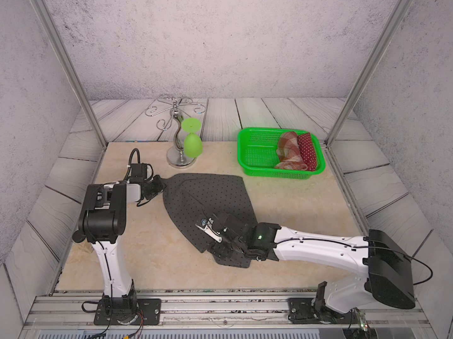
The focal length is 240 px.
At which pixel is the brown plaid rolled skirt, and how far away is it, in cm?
(288, 150), 106.2 cm
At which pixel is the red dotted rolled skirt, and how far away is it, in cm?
(306, 150), 107.1 cm
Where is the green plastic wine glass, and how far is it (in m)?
(192, 147), 0.991 m
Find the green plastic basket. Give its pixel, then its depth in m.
(257, 155), 1.179 m
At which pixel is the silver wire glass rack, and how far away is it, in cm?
(176, 158), 116.7 cm
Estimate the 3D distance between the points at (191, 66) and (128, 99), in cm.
33.1
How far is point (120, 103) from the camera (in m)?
1.097
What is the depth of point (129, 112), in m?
1.136
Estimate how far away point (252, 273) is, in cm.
82.5
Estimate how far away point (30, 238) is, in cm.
74.4
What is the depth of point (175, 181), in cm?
104.9
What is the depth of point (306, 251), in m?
0.507
